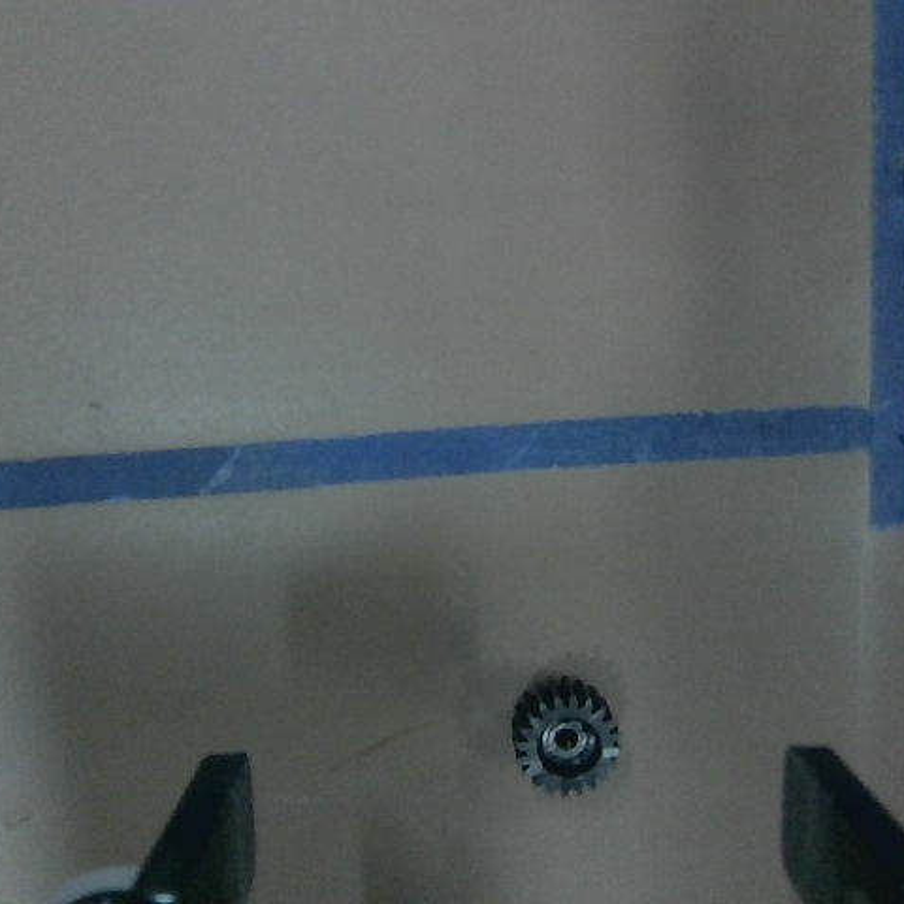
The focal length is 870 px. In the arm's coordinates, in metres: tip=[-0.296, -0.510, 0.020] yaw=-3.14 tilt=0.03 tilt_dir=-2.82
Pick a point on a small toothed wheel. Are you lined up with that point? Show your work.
Small toothed wheel: pixel (565, 733)
Going straight down, the gripper lands at: (499, 708)
Error right in the image: about 0.013 m
Error up in the image: about -0.004 m
Image right, in the arm's axes = (cos(yaw), sin(yaw)) = (cos(-3.14), sin(-3.14)) = (-1.000, -0.002)
Image up, in the arm's axes = (-sin(yaw), cos(yaw)) = (0.002, -1.000)
Move = error right * image right + error up * image up = 0.013 * (-1.000, -0.002) + (-0.004) * (0.002, -1.000) = (-0.013, 0.004) m
Target = tip + move = (-0.296, -0.510) + (-0.013, 0.004) = (-0.309, -0.506) m
Distance to move = sqrt((-0.013)^2 + 0.004^2) = 0.014 m
Lined up (within 0.02 m)? 0.014 < 0.02, so yes
